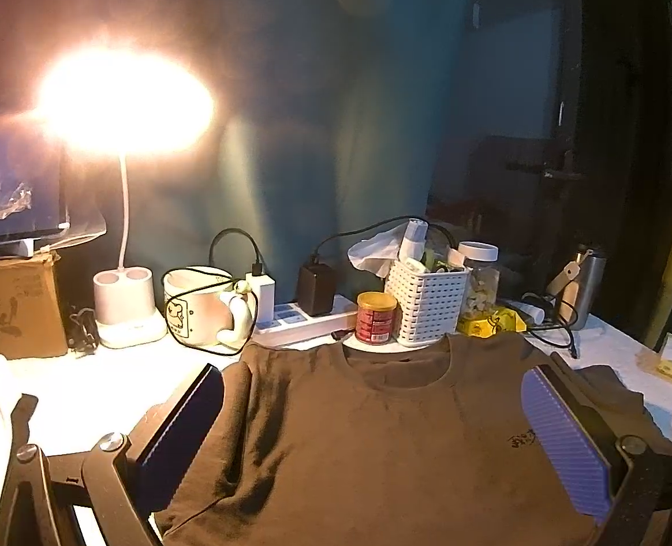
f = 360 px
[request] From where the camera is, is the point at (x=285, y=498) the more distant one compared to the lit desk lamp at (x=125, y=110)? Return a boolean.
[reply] false
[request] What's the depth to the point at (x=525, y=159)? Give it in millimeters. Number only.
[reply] 655
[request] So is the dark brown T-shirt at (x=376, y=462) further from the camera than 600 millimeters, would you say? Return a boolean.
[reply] false
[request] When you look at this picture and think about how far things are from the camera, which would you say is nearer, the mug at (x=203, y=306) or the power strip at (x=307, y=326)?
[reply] mug
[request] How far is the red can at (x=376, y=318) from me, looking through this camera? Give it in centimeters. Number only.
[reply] 48.9
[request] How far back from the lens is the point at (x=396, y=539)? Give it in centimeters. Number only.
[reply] 20.8
